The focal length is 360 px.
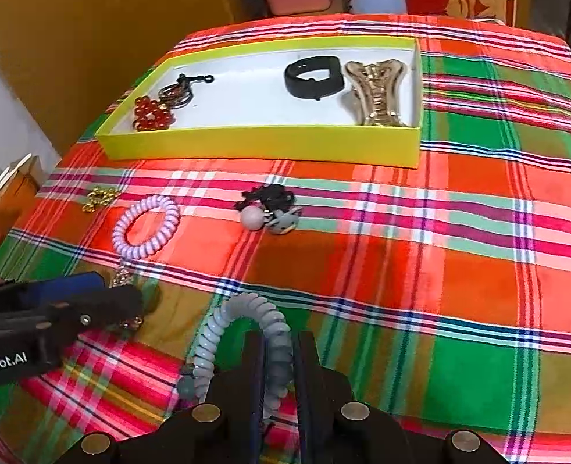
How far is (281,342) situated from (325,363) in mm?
58

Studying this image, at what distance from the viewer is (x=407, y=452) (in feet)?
0.191

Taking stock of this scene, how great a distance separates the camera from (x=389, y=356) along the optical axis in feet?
0.522

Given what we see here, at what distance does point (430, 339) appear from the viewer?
6.25 inches

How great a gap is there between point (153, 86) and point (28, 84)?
92.5 centimetres

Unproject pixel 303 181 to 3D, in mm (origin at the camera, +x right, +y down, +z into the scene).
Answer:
(12, -34, 242)

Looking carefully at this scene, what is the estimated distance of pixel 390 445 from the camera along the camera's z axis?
61mm

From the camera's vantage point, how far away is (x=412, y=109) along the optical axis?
0.257 meters

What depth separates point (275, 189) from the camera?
221 millimetres

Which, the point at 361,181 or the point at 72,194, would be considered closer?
the point at 361,181

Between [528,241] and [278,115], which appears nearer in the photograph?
[528,241]

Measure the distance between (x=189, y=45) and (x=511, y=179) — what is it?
1.554 feet

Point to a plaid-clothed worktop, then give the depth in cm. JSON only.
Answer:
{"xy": [481, 282], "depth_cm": 17.0}

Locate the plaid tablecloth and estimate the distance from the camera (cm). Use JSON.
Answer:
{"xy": [510, 270], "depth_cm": 16.9}

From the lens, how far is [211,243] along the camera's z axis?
0.738 feet

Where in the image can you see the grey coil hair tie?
[240,321]

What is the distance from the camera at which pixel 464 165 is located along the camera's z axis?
22.2 centimetres

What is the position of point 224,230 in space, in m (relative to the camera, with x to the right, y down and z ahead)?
(-0.039, -0.001, 0.229)

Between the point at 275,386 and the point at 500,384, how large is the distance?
0.109 metres

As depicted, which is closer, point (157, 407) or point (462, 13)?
point (157, 407)
